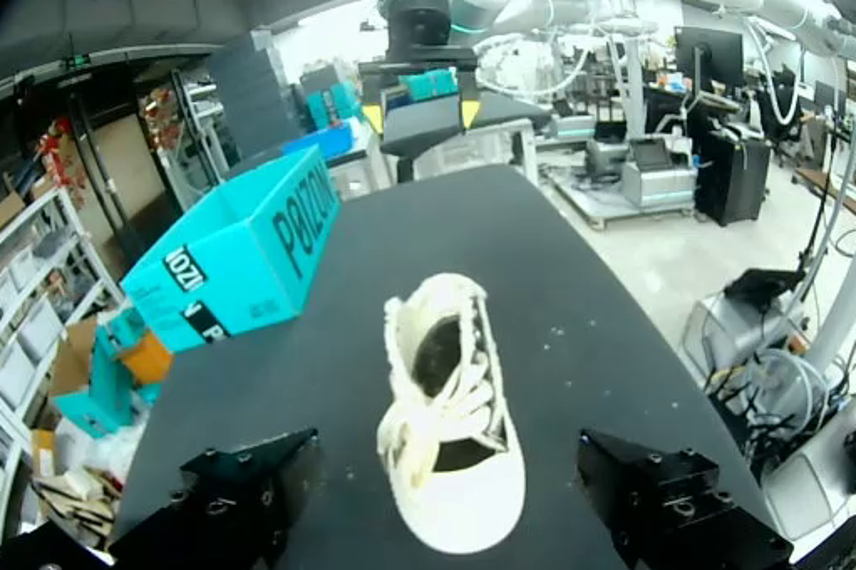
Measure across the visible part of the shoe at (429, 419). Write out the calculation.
Actual size ≈ 9.0 cm
Edge pixels: (377, 432), (506, 401)
Apparent size = √((506 - 377)² + (432 - 401)²) = 133 px
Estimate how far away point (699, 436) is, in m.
0.227
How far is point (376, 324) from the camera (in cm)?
41.7
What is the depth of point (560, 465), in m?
0.246
